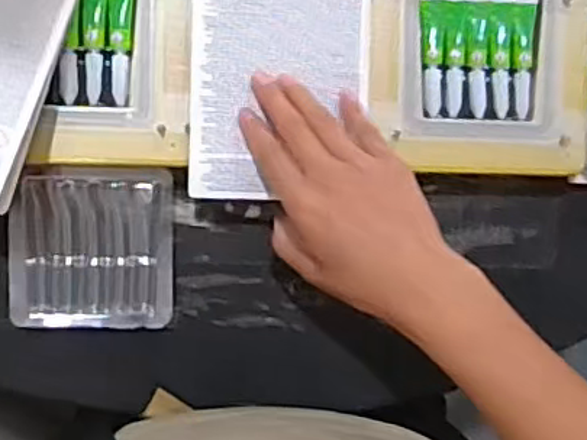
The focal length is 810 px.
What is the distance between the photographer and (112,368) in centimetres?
55.0

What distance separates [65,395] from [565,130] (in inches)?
15.07

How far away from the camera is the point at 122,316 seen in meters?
0.543

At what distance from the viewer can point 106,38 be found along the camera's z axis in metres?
0.508

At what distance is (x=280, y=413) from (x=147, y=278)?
126 mm

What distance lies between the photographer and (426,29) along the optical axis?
54.3cm

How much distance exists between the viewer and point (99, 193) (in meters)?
0.535

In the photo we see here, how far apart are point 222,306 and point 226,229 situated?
0.174 ft

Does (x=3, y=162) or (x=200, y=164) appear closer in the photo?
(x=3, y=162)

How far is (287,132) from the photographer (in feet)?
1.594

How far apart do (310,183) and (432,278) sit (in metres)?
0.087

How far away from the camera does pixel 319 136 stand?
484 millimetres

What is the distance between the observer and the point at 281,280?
56.6cm

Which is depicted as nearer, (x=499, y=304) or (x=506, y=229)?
(x=499, y=304)

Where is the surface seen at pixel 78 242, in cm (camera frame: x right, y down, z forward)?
(-14.1, 1.5, 53.5)

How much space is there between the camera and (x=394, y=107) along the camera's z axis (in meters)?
0.537

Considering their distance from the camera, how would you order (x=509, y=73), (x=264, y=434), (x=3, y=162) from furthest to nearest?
(x=509, y=73) → (x=264, y=434) → (x=3, y=162)

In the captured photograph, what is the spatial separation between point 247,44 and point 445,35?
0.135m

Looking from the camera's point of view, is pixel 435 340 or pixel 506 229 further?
pixel 506 229

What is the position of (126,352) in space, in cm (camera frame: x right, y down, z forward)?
(-11.3, 8.9, 55.0)

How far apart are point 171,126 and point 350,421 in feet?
0.726

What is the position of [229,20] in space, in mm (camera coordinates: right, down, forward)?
(-41, -127, 514)

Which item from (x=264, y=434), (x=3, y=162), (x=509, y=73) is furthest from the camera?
(x=509, y=73)
